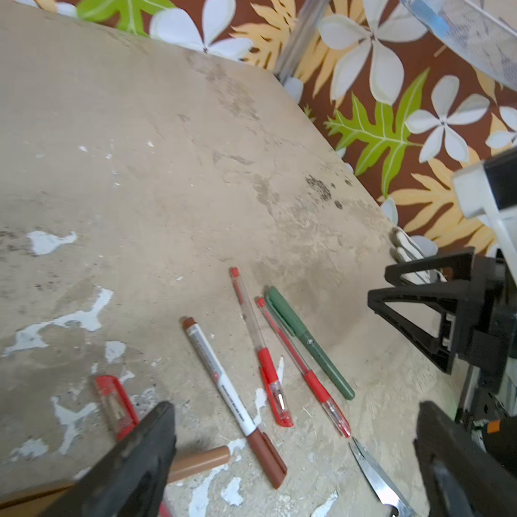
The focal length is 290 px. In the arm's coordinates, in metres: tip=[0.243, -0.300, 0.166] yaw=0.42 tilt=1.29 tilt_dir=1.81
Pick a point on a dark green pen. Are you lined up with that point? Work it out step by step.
Dark green pen: at (276, 300)
Where the gripper would land if lowered straight down: (179, 482)
Error right in the picture: about 0.064 m
Error up in the picture: about 0.155 m
Picture right, in the arm's axes = (cos(yaw), sin(yaw)) = (cos(0.42), sin(0.42)) = (0.913, 0.408)
Picture up, in the arm's axes = (-sin(yaw), cos(yaw)) = (-0.408, 0.913)
Move = error right * picture right + error up * picture up = 0.064 * (0.913, 0.408) + 0.155 * (-0.408, 0.913) = (-0.005, 0.168) m
Goal = tip + move = (0.243, -0.300) + (-0.005, 0.168) = (0.238, -0.132) m
Length of the move = sqrt((-0.005)^2 + 0.168^2) = 0.168 m
Lined up (within 0.02 m)? 0.168 >= 0.02, so no
